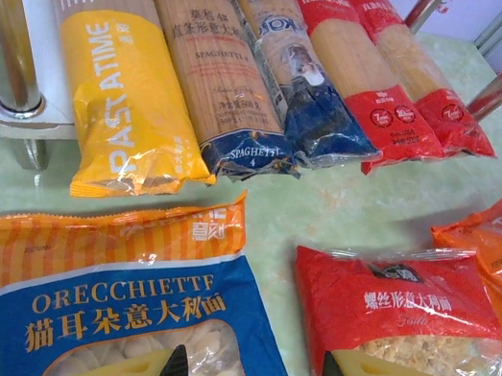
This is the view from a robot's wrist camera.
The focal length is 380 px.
If this photo were cropped to just its right half, would most of the red bag at x=394, y=305 survive the crop? Answer in JSON. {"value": "yes"}
If the gripper swept sideways toward the yellow pack at x=128, y=104, which of its sides, left or right, would the gripper reach last, as seen from the camera? Answer in JSON. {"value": "left"}
To bring the yellow pack at x=128, y=104 horizontally closer to the dark blue pack at x=232, y=92, is moving it leftward in the image the wrong way? Answer in JSON. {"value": "yes"}
